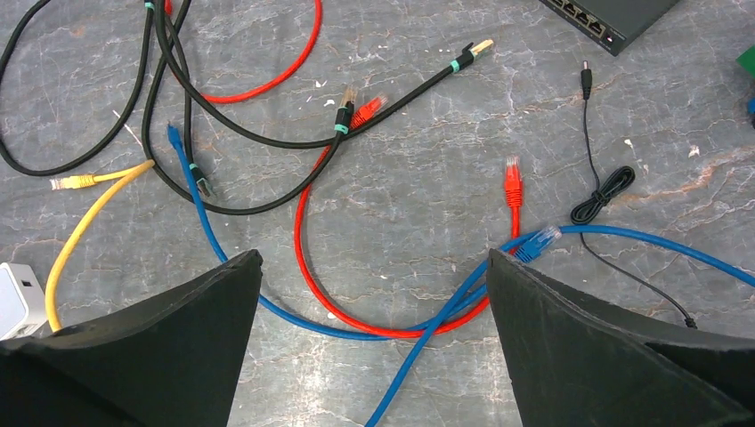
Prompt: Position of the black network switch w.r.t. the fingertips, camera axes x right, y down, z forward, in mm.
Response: [199, -181, 170]

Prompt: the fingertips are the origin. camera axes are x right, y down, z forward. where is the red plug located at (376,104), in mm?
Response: [2, -119, 206]

